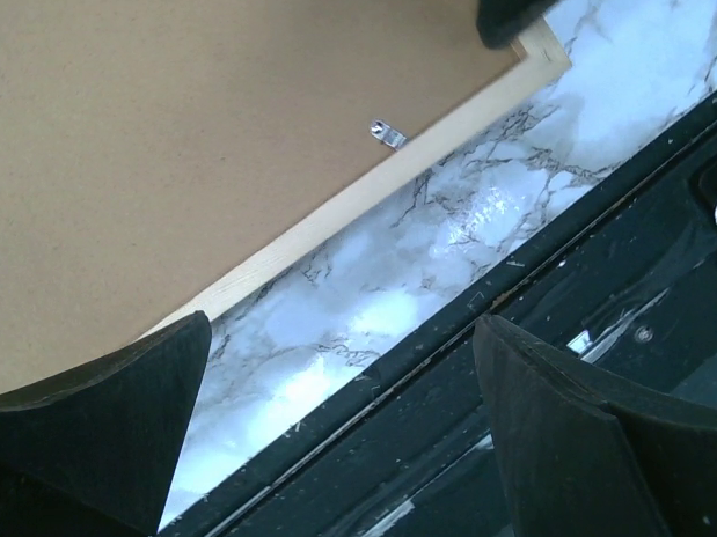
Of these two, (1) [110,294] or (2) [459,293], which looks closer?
(1) [110,294]

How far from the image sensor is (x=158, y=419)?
109mm

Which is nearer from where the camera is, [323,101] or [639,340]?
[323,101]

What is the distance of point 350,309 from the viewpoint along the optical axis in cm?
28.5

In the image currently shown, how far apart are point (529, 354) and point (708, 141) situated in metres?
0.281

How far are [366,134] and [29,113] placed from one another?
179mm

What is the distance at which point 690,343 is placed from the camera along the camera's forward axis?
30.2 cm

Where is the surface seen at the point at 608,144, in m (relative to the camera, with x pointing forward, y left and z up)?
(0.284, -0.159, 0.079)

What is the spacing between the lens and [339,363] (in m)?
0.289

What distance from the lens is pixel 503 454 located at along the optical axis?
121mm

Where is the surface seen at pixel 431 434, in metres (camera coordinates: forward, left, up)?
(0.300, -0.049, -0.111)

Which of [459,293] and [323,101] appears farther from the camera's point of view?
[459,293]

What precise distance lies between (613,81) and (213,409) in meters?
0.325

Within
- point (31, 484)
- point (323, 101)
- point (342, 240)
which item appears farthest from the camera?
point (342, 240)

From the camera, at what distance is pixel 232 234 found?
245 millimetres

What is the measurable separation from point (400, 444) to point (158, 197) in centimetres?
21.4

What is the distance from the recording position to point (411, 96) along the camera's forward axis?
22.1cm

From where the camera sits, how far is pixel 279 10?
0.234m

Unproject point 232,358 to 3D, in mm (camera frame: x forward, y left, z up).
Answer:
(284, 79, -56)

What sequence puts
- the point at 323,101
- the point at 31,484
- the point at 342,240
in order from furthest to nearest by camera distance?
the point at 342,240 → the point at 323,101 → the point at 31,484

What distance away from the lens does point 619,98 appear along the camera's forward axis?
0.281 m

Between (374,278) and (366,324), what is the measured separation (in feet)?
0.098

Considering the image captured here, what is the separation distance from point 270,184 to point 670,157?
25.6cm
